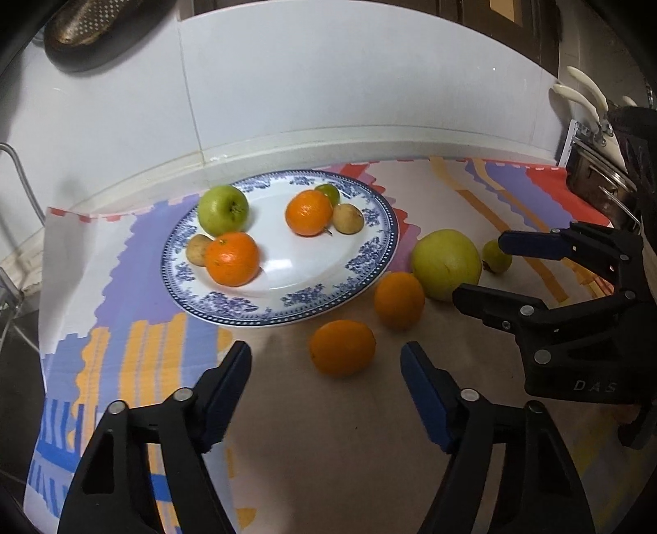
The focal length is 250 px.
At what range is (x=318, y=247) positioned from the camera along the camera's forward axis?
0.687ft

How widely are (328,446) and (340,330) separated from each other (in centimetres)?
6.3

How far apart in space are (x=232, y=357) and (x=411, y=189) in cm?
27.4

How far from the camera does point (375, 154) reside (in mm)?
306

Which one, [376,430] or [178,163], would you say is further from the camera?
[178,163]

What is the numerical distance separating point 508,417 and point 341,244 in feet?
0.576

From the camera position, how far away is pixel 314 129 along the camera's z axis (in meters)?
0.281

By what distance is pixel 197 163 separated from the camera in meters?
0.270

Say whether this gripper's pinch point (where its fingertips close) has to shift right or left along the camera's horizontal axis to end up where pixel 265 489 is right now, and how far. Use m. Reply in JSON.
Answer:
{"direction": "left", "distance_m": 0.030}

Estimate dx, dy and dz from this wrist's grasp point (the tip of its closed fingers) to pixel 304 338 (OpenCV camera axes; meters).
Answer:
(-0.013, 0.002, 0.024)

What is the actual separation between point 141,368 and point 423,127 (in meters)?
0.429

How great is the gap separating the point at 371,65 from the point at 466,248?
25.9 cm

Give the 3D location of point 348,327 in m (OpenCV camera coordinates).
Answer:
(0.012, 0.025, 0.130)

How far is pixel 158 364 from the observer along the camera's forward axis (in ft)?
0.460

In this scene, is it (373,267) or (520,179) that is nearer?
(373,267)

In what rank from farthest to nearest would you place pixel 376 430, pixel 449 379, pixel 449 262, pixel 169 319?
pixel 169 319, pixel 449 262, pixel 376 430, pixel 449 379

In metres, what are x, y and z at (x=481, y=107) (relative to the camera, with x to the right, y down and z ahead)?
(0.252, -0.277, 0.276)

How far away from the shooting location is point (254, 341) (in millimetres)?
154

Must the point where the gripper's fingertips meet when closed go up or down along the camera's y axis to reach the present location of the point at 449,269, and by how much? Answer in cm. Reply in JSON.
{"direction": "up", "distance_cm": 4.1}

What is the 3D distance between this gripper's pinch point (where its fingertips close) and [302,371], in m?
0.025

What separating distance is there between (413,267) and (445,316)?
41mm

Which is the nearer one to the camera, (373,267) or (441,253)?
(441,253)

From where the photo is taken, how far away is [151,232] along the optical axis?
0.819 ft

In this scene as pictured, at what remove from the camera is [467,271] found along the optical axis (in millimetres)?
141

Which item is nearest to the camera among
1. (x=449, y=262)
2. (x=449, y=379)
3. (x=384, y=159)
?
(x=449, y=379)

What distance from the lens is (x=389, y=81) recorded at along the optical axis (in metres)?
0.243

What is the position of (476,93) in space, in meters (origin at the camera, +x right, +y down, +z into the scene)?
(0.234, -0.288, 0.259)
